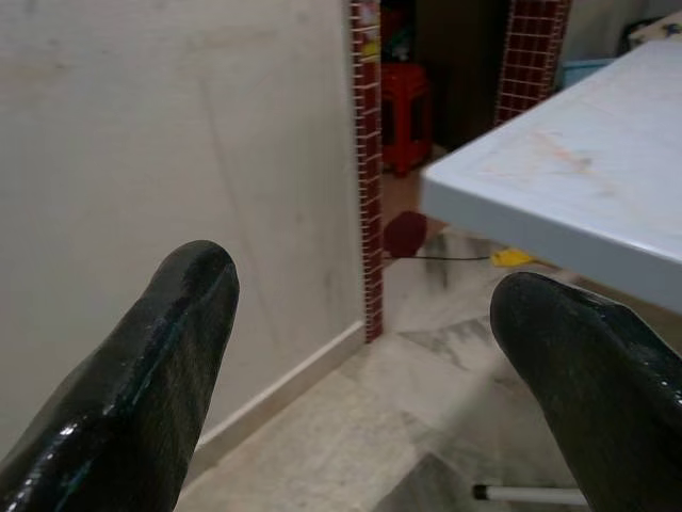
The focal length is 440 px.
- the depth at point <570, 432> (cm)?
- 7.9 centimeters.
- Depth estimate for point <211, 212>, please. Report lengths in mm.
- 750 millimeters.
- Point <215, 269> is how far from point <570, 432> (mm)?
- 74 millimeters.
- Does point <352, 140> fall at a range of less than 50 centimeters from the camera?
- No.
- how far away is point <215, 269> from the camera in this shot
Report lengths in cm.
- 9.0 centimeters.
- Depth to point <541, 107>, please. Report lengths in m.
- 0.543 meters.
